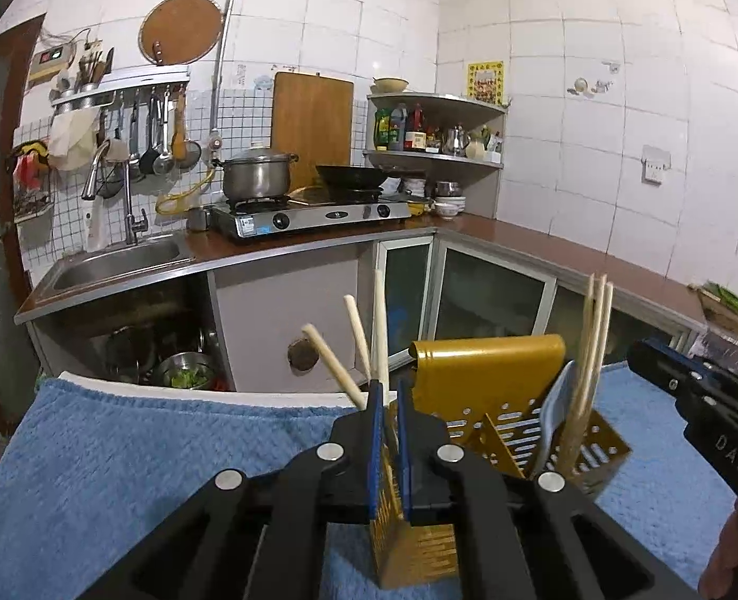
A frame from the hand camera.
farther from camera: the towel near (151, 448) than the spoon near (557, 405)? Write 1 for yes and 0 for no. 1
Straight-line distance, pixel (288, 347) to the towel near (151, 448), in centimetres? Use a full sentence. The Euclidean distance from pixel (288, 347) to the towel near (151, 448) measures 88.9 cm.
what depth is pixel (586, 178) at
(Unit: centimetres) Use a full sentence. Relative to the camera, pixel (586, 178) sits at a depth of 122.0 cm.
